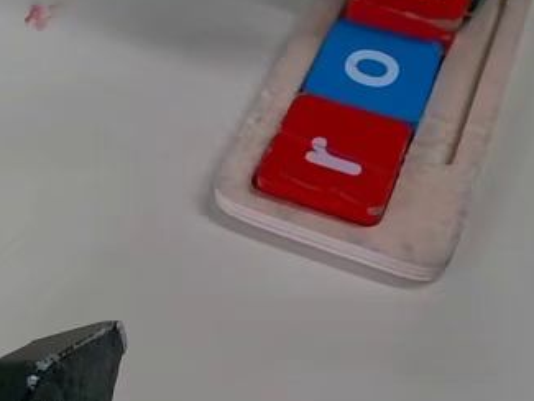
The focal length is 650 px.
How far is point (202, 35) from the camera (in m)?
0.176
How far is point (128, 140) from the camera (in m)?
0.157
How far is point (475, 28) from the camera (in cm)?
18.5
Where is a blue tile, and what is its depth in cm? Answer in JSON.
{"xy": [377, 71], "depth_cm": 16.9}
